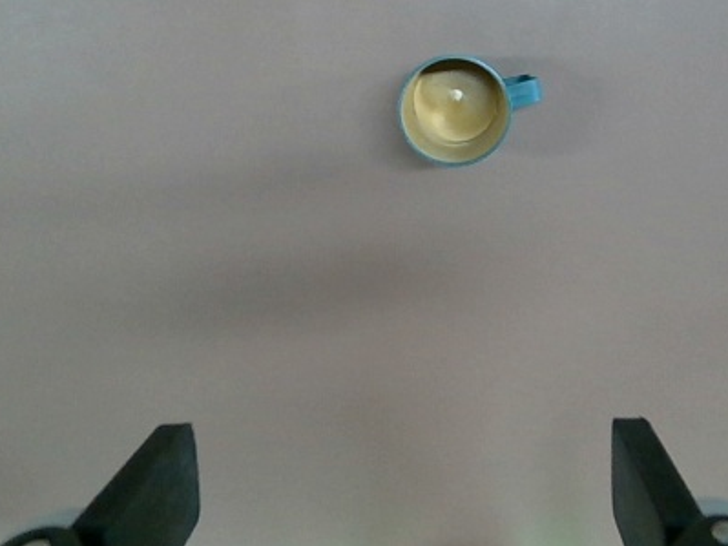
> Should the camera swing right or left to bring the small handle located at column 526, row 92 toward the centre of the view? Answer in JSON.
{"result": "right"}
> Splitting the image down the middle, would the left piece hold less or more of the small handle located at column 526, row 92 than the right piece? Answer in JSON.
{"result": "less"}
